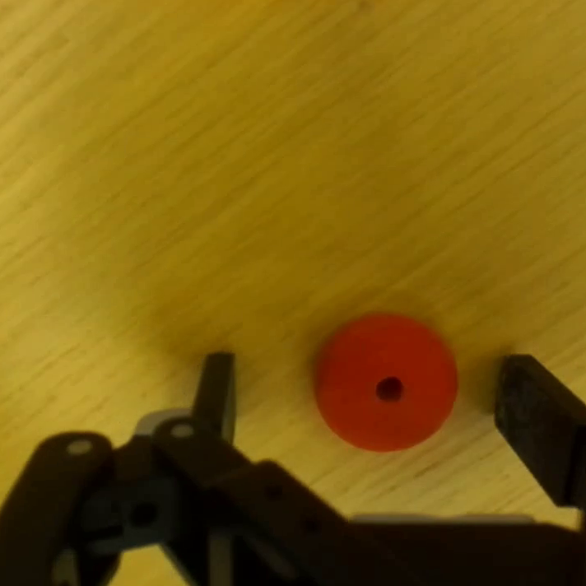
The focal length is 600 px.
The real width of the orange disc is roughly 0.036 m.
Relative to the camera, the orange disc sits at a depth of 0.154 m.
